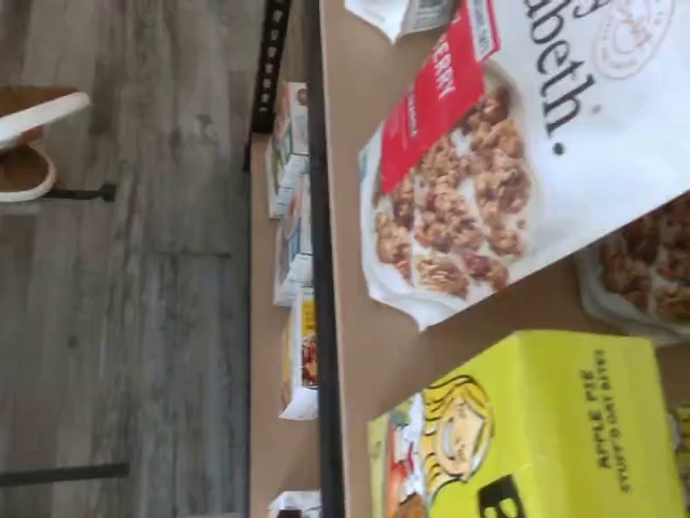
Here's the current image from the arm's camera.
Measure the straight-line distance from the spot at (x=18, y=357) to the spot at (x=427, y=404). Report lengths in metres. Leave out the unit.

0.923

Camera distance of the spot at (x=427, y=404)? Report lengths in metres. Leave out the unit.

0.255

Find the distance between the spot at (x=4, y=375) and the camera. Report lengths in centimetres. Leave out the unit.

98.5

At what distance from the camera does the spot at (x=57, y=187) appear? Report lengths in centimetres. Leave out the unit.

112.8

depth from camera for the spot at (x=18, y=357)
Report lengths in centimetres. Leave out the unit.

99.9

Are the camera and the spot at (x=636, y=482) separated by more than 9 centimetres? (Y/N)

Y

